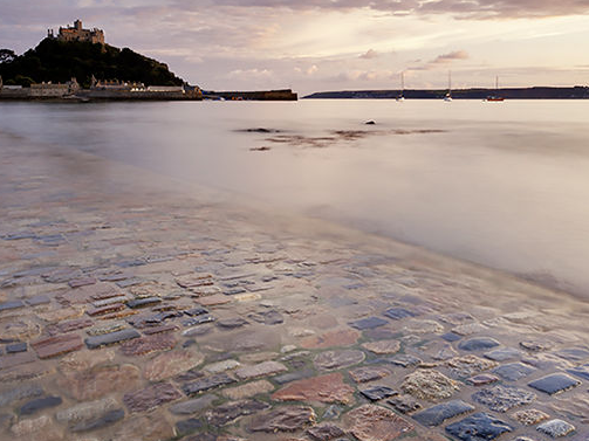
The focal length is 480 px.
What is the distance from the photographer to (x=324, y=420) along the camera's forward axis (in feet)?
9.80

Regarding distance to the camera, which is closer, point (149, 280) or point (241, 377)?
point (241, 377)

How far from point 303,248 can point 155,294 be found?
2726 mm

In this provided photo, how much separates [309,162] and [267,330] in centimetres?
1471

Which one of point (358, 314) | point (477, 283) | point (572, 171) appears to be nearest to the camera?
point (358, 314)

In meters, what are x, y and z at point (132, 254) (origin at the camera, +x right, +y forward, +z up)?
(-2.17, 6.22, -0.45)

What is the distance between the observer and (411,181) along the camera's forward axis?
1438cm

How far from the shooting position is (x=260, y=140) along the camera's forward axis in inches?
1138

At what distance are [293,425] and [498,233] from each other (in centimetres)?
718

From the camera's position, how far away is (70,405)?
9.95 feet

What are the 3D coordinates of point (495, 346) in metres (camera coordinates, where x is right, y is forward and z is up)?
(1.66, 4.19, -1.05)

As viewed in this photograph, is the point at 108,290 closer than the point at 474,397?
No

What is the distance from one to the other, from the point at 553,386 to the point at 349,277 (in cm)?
259

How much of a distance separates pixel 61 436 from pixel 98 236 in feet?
15.2

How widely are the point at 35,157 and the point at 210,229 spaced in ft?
43.0

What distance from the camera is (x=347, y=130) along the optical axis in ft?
129

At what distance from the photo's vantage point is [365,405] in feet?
10.4

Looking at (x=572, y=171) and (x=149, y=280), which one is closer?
(x=149, y=280)

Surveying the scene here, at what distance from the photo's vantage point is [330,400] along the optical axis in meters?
3.21

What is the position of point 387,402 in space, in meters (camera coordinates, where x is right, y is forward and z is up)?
(0.58, 3.22, -1.18)

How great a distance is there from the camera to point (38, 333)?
13.0ft

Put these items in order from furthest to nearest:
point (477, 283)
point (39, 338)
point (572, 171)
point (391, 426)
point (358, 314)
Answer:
point (572, 171)
point (477, 283)
point (358, 314)
point (39, 338)
point (391, 426)

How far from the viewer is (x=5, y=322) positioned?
13.6ft
